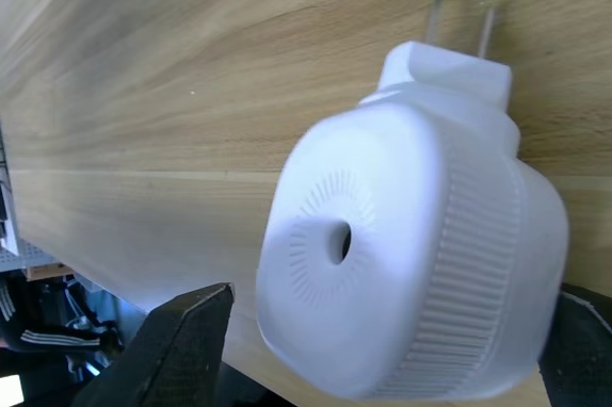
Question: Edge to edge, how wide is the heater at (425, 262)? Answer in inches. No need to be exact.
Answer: Around 3 inches across.

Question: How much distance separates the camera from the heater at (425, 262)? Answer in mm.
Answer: Approximately 71 millimetres.

